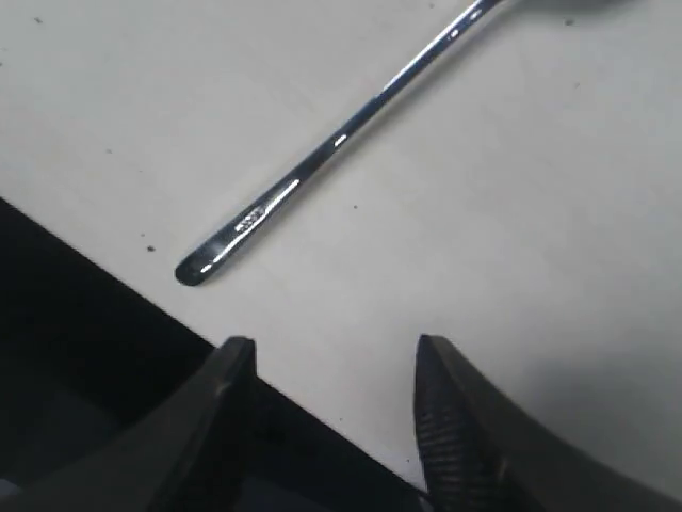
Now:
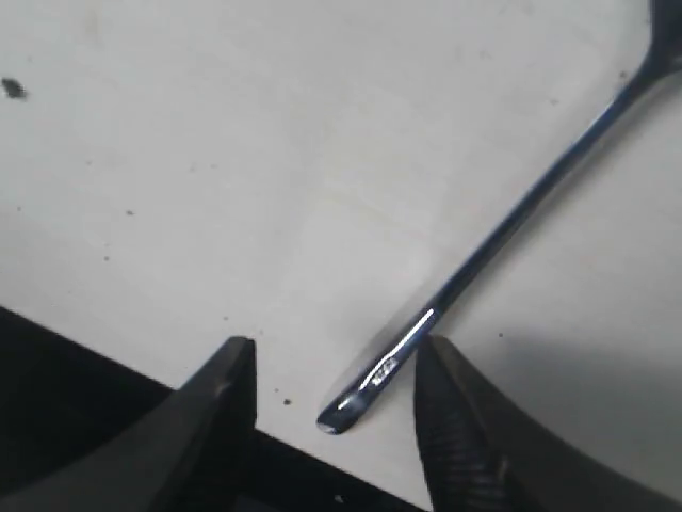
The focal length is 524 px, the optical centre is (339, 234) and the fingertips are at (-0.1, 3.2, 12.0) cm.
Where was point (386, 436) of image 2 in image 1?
[239, 295]
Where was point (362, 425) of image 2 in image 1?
[218, 279]
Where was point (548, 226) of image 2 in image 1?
[408, 113]
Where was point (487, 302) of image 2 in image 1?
[348, 176]
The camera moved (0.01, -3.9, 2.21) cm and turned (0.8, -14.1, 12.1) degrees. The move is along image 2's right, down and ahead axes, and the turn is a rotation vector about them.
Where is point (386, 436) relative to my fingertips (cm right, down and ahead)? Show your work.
In image 1: (239, 295)
Lens distortion: small
With the camera's turn undone = (239, 295) rotated by (-0.8, 14.1, -12.1) degrees = (384, 307)
Shift in y = 307 - 436 = -129 px
Pixels from centre = 307 - 234 = 73 px
Depth = (focal length × move down - pixels from centre × move ahead) / shift = (524 × (-3.9) - 73 × 2.21) / (-129) = (-2043.6 - 161.33) / (-129) = -2204.93 / (-129) = 17.1 cm
Right of the camera = (x - centre x) × depth / focal length = (386 - 339) × 17.1 / 524 = 1.5 cm
Down from the camera = (y - centre y) × depth / focal length = (436 - 234) × 17.1 / 524 = 6.6 cm
Offset = (right, down, depth) - fingertips = (1.5, 6.6, 17.1) - (-0.1, 3.2, 12.0) = (1.6, 3.4, 5.1) cm
Would the fingertips close on that exact spot? no
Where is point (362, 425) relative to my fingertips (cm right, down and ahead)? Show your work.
In image 1: (218, 279)
Lens distortion: small
With the camera's turn undone = (218, 279) rotated by (-0.8, 14.1, -12.1) degrees = (361, 296)
Shift in y = 296 - 425 = -129 px
Pixels from centre = 296 - 234 = 62 px
Depth = (focal length × move down - pixels from centre × move ahead) / shift = (524 × (-3.9) - 62 × 2.21) / (-129) = (-2043.6 - 137.02) / (-129) = -2180.62 / (-129) = 16.9 cm
Right of the camera = (x - centre x) × depth / focal length = (362 - 339) × 16.9 / 524 = 0.7 cm
Down from the camera = (y - centre y) × depth / focal length = (425 - 234) × 16.9 / 524 = 6.2 cm
Offset = (right, down, depth) - fingertips = (0.7, 6.2, 16.9) - (-0.1, 3.2, 12.0) = (0.8, 3.0, 4.9) cm
Would the fingertips close on that exact spot? no
